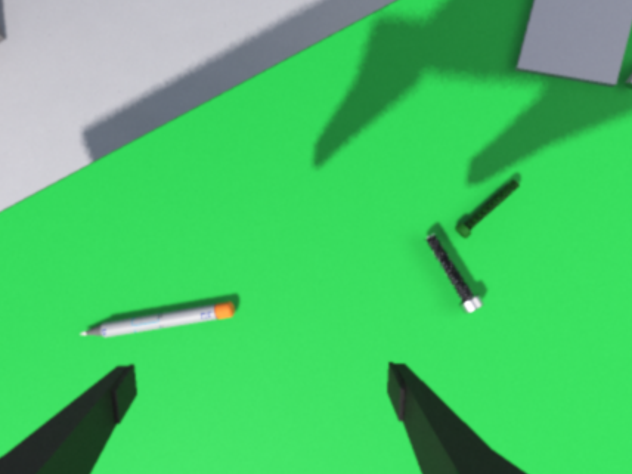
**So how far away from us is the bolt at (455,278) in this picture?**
25 cm

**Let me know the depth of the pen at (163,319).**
27 cm

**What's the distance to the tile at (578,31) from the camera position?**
26 cm

